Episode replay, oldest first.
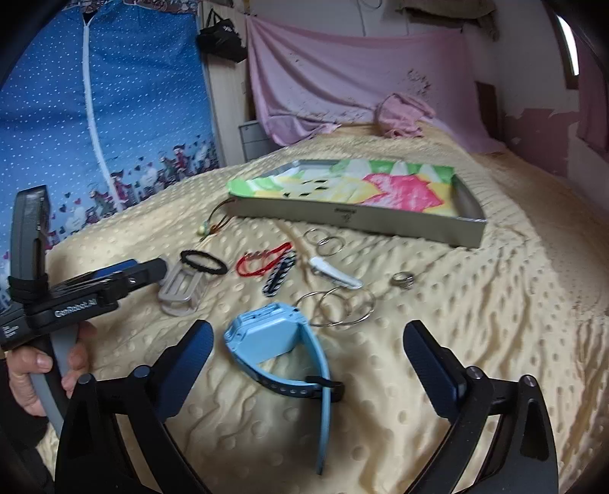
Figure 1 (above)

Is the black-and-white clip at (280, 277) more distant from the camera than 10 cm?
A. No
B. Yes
B
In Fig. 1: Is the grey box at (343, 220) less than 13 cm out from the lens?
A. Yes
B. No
B
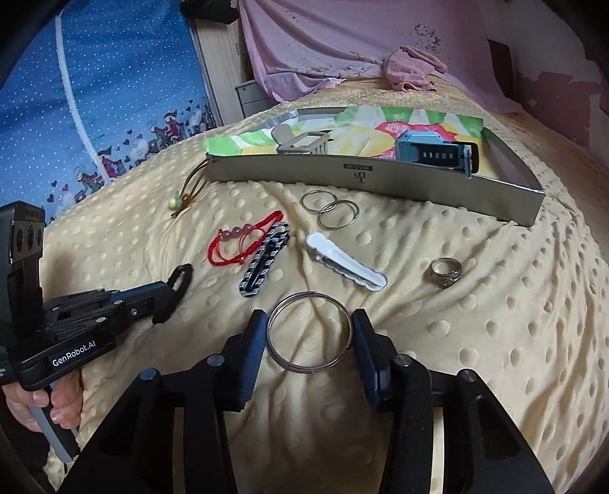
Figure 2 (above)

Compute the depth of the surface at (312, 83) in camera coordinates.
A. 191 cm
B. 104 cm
B
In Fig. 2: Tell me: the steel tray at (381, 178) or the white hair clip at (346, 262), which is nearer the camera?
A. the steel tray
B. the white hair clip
B
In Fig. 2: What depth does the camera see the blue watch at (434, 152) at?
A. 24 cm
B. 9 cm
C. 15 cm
C
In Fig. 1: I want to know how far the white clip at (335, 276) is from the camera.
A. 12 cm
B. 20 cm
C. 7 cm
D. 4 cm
B
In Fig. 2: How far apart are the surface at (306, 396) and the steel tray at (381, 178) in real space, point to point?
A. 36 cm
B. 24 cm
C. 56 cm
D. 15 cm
D
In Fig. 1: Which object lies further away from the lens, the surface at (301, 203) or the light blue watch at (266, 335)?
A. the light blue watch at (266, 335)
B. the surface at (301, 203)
B
